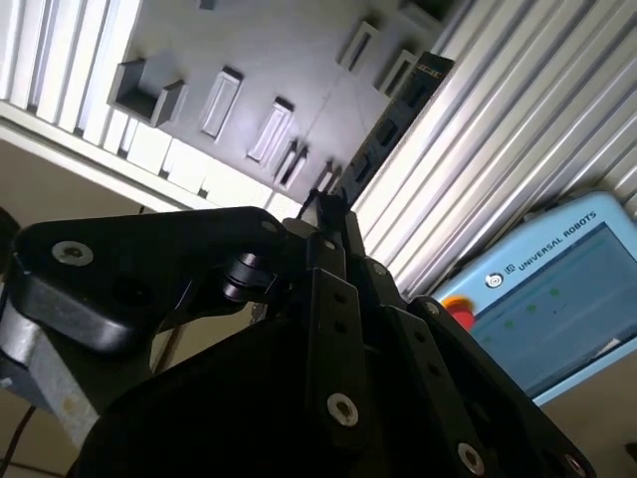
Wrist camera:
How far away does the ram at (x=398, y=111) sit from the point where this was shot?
About 14.3 centimetres
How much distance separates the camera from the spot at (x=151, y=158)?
About 35.8 centimetres
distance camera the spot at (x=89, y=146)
About 35.4 centimetres
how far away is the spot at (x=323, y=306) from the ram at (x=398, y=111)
About 8.9 centimetres
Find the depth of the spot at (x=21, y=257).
About 6.5 centimetres
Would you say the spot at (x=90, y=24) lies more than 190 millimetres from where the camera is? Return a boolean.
True
